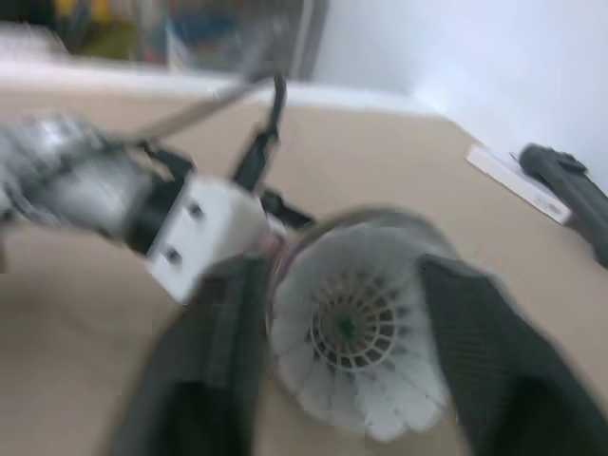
Prompt: camera to the surface at (195, 205) distance pls
Use millimetres.
Response: Roughly 161 mm.

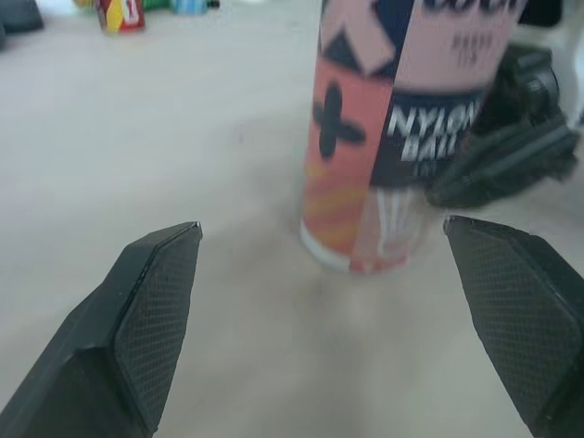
Prompt: camera to the tube @ (384, 137) distance pls
Use millimetres.
Response: Roughly 137 mm.

